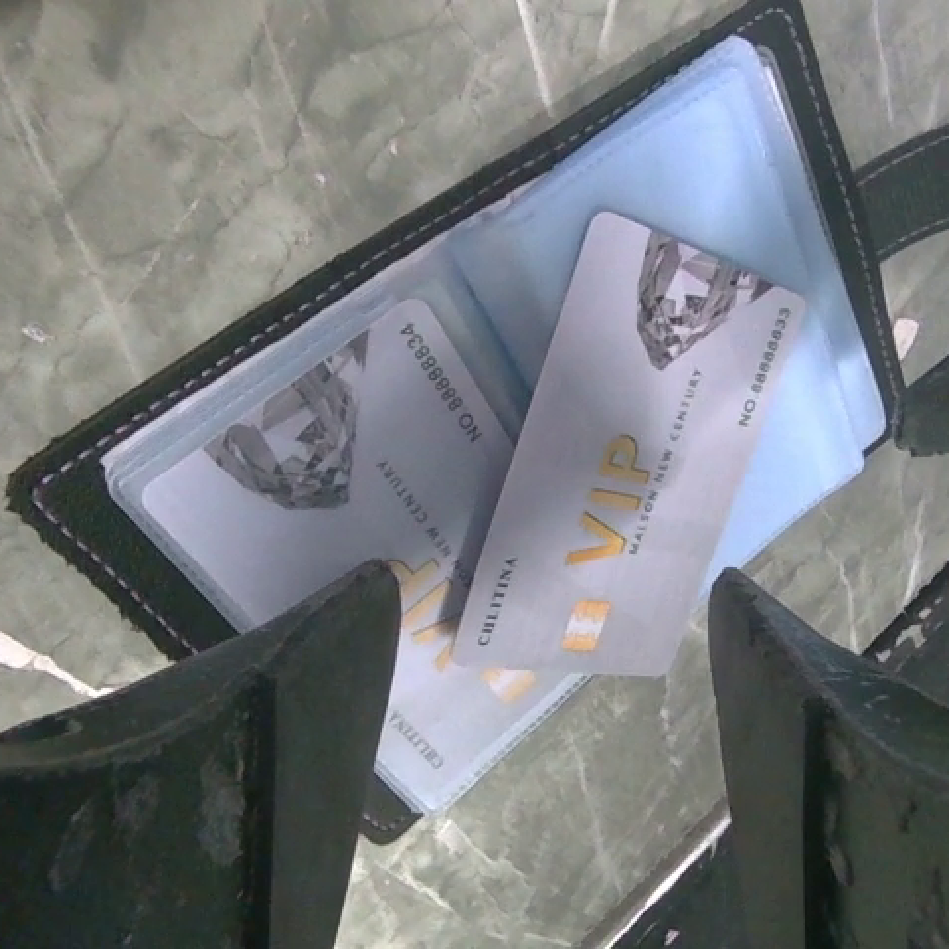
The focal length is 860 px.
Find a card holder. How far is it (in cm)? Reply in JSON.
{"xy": [700, 153], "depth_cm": 15.1}
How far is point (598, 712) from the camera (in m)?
0.199
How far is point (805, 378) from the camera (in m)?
0.182
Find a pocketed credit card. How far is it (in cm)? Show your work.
Position in the image: (677, 325)
Endpoints: (556, 668), (703, 251)
Apparent span = √((703 − 556)² + (668 − 251)²) = 442 px
Real span ≈ 8.5 cm
Depth = focal length × real span ÷ apparent span = 860 × 8.5 ÷ 442 = 16.5 cm
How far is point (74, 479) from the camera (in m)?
0.124
